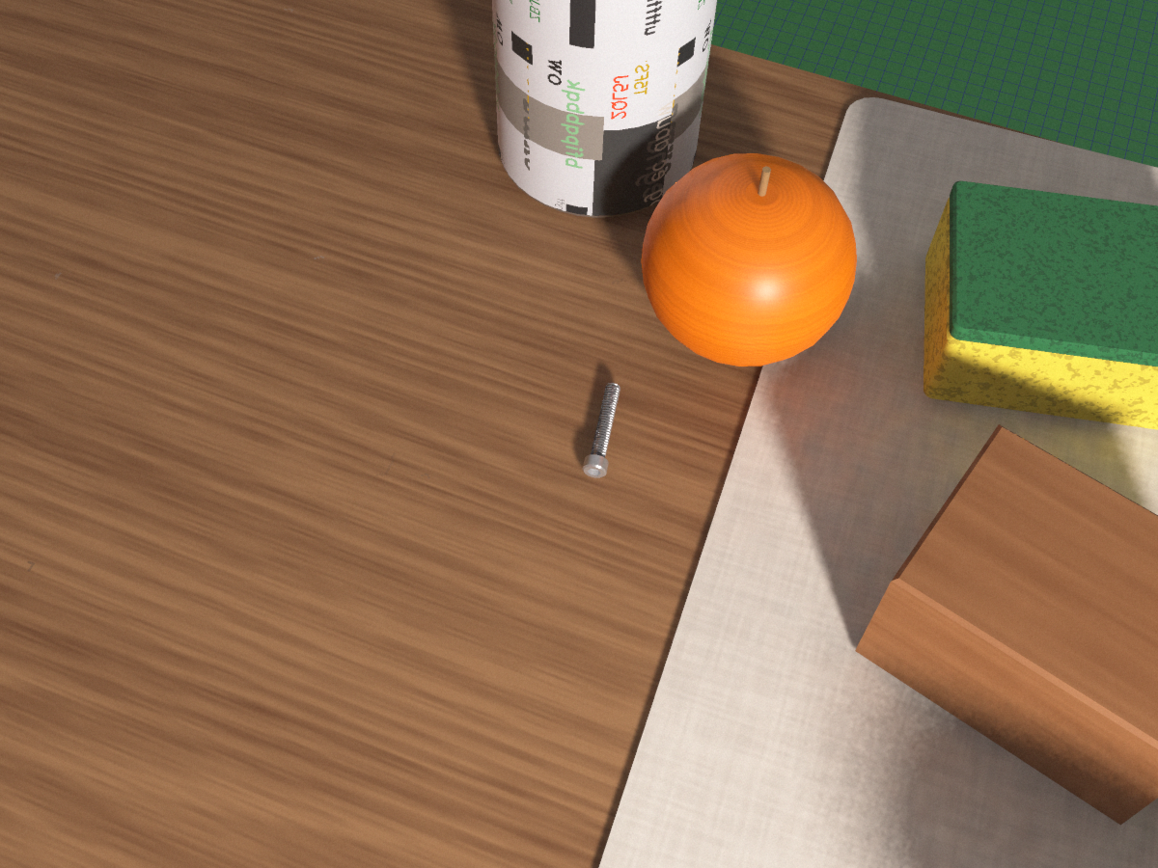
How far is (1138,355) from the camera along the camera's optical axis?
39.6 cm

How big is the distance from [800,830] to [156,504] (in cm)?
21.7

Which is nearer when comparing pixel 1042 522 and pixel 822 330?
pixel 1042 522

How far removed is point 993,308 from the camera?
40.3 cm

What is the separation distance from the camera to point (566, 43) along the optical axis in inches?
15.90

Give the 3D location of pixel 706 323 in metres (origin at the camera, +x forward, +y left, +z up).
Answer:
(0.400, -0.039, 0.034)

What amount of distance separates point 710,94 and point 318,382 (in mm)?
195

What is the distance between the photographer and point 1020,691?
341 millimetres

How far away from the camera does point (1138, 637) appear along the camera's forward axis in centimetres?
33.5

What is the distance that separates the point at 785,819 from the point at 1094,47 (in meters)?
1.797

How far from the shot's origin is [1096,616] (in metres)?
0.338

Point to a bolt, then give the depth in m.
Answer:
(602, 434), 0.418 m

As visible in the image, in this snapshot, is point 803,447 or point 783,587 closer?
point 783,587

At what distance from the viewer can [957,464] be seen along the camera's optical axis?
1.376 feet

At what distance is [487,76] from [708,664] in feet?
0.838

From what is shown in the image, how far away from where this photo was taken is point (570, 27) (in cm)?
39.8

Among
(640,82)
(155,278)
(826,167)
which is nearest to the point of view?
(640,82)

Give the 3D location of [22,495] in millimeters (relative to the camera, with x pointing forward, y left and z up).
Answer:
(408, 174, -19)
